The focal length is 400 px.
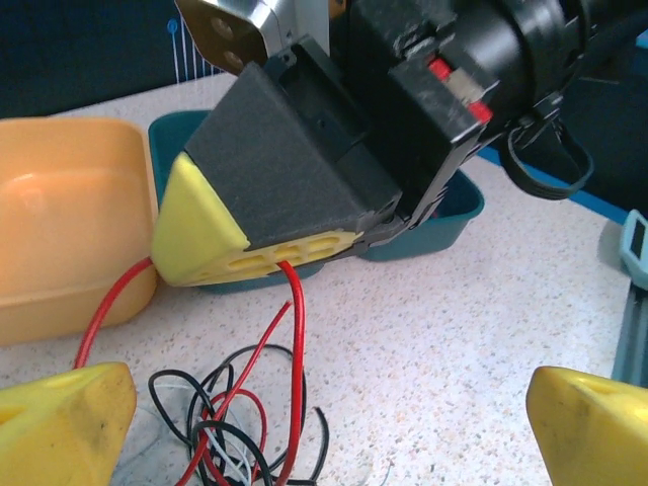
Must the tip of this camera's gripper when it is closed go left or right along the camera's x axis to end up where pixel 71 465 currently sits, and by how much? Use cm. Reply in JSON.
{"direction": "left", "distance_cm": 4.9}

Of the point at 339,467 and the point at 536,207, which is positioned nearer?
the point at 339,467

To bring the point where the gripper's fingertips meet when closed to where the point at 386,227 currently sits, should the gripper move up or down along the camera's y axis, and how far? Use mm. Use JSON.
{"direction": "up", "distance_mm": 39}

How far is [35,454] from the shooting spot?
65 mm

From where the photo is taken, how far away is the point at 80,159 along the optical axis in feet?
1.411

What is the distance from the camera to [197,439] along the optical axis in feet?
0.827

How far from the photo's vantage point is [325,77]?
0.120 metres

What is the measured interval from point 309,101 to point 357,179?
0.106 ft

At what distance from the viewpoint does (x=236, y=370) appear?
1.007 feet

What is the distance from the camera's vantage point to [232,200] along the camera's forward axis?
10.7 cm

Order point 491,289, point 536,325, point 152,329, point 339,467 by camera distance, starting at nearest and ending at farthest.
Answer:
point 339,467 → point 152,329 → point 536,325 → point 491,289

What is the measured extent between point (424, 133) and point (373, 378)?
26.7 centimetres

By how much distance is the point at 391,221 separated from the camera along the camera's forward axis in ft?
0.422

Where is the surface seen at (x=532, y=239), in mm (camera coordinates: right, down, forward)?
(263, -4, 495)

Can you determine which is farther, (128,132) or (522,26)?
(128,132)

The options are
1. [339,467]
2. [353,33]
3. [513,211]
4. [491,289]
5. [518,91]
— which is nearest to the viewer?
[353,33]

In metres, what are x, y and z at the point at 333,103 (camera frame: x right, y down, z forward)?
(0.003, -0.043, 0.123)

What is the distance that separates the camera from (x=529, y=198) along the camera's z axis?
1.857ft

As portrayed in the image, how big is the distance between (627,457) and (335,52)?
121 millimetres

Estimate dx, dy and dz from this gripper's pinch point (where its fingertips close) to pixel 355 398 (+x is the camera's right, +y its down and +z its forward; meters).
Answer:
(0.024, 0.087, 0.213)

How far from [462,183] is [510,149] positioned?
0.331 m

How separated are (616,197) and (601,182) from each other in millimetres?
31

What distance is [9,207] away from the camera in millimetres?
386

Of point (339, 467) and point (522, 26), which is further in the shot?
point (339, 467)

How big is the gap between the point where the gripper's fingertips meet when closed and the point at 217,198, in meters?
0.057

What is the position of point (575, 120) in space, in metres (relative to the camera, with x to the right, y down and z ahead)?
(0.381, -0.184, 0.591)

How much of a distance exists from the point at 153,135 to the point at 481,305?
0.383 metres
